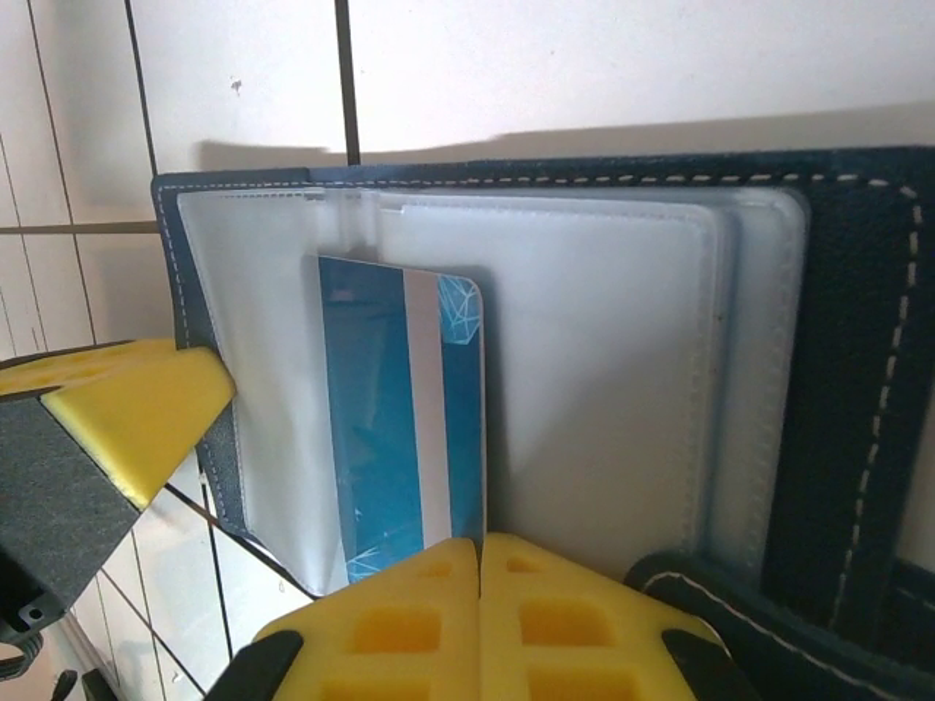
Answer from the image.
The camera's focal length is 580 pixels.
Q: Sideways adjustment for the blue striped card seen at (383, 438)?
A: Left: 1.8 cm
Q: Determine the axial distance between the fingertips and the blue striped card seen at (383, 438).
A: 2.1 cm
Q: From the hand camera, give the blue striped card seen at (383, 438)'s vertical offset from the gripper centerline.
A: Up: 1.1 cm
